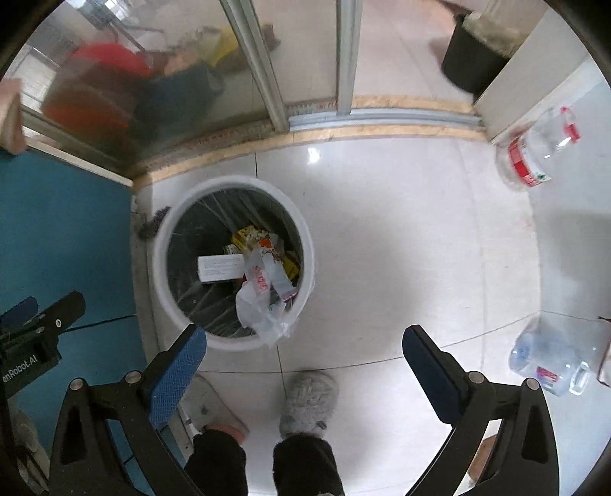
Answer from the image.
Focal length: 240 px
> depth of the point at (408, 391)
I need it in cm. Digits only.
51.5
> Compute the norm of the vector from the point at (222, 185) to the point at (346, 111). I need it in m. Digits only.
0.429
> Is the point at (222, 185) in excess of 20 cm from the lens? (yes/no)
Yes
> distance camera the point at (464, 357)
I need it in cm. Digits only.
50.4
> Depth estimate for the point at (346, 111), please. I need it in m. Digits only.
0.532
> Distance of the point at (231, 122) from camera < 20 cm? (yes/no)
No
